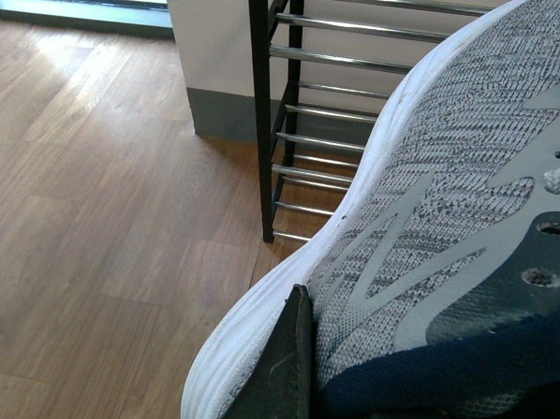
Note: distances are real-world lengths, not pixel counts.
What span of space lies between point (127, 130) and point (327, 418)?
954 mm

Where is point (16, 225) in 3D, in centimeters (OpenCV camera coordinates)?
(-53.4, 3.3, 74.6)

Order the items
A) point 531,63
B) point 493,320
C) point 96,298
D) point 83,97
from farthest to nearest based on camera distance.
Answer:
point 83,97 > point 96,298 > point 531,63 > point 493,320

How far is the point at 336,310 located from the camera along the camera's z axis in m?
0.08

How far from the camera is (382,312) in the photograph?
0.231ft

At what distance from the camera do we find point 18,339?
2.034 feet

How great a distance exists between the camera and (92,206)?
2.541 feet

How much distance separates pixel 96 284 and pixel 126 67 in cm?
66.9

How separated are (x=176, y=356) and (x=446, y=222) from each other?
61.0 cm

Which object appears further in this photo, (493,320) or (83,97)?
(83,97)

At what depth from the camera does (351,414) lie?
0.210ft

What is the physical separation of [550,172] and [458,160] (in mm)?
24

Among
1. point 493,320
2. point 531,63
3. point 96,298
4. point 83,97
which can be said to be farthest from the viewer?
point 83,97

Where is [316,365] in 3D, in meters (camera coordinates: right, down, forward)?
(0.007, 0.030, 0.071)

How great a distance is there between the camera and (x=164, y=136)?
0.90 m

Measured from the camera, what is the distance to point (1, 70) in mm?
1060

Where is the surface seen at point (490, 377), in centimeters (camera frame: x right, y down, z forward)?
(3.4, 2.7, 6.0)

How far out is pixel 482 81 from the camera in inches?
4.85

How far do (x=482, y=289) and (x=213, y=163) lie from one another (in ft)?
2.65

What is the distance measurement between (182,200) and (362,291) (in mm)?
738

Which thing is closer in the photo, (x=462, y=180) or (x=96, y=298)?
(x=462, y=180)

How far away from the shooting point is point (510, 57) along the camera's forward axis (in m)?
0.12

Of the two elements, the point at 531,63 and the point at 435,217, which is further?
the point at 531,63
